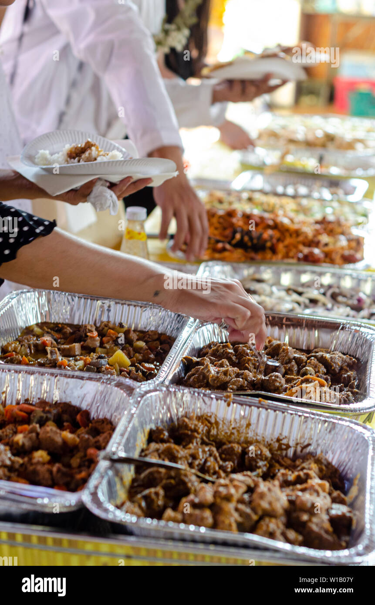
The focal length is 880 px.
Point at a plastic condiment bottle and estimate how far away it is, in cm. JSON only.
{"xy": [135, 232], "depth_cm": 219.8}
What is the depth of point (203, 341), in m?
1.904
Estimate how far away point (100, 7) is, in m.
2.259
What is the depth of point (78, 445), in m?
1.510
